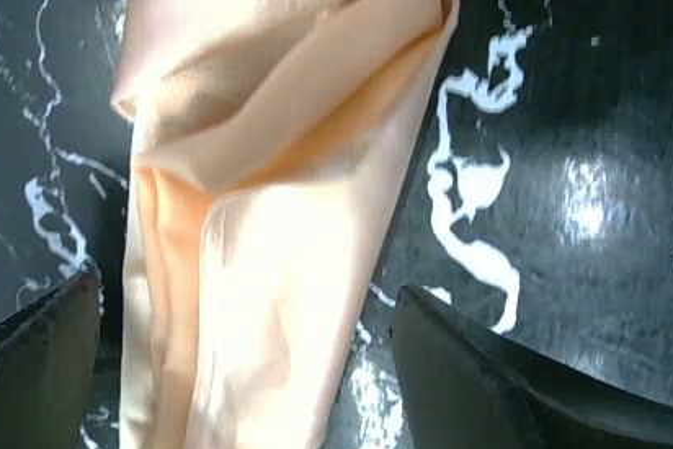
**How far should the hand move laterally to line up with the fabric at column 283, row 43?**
Right 0.012 m.

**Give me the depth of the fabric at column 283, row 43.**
About 0.167 m.

